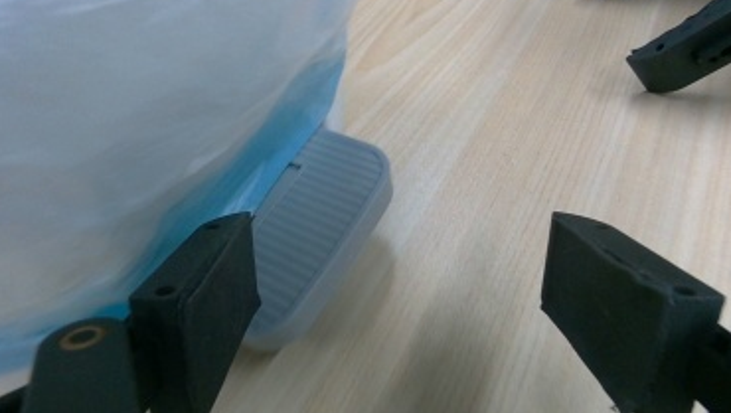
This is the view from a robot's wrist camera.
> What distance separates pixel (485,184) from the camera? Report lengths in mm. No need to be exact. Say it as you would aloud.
one hundred sixty-four millimetres
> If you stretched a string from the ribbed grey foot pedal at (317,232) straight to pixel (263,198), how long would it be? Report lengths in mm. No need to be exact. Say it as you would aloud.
twenty-one millimetres
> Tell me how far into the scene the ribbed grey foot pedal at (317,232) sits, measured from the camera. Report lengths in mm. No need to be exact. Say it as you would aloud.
one hundred twenty-six millimetres
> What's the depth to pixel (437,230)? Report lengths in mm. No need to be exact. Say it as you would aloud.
one hundred fifty-four millimetres
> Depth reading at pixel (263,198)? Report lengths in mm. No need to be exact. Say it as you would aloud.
one hundred thirty-two millimetres
